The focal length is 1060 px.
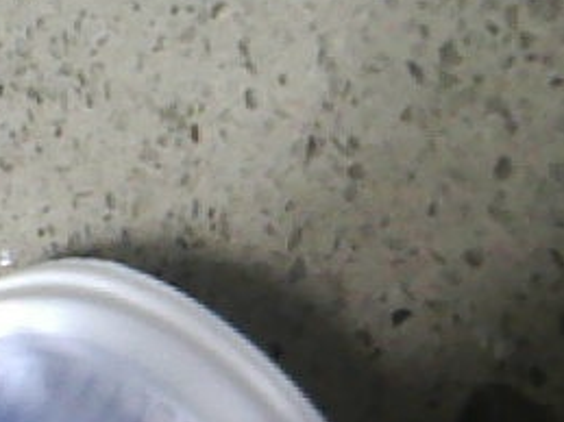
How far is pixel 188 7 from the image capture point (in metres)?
0.162

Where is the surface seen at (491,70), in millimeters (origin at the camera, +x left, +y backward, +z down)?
(-26, -136, -18)

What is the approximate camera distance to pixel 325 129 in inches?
5.83

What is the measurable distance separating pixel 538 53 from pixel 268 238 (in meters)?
0.044

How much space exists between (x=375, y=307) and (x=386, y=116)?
2.5 cm

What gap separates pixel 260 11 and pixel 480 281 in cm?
5.0

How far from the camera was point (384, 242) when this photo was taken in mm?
142

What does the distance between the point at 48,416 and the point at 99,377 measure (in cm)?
1.3

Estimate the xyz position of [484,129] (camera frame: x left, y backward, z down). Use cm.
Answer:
(-2.5, -13.6, -1.0)

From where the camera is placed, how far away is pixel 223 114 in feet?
0.516

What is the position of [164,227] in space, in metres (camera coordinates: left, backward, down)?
(0.018, -0.162, 0.003)

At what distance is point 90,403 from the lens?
14.2 centimetres

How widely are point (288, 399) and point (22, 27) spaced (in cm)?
9.3

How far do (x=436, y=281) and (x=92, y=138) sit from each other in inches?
2.48

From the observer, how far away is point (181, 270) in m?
0.160

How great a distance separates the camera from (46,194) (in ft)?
0.576

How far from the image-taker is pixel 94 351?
0.447 feet

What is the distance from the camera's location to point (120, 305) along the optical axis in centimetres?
13.2
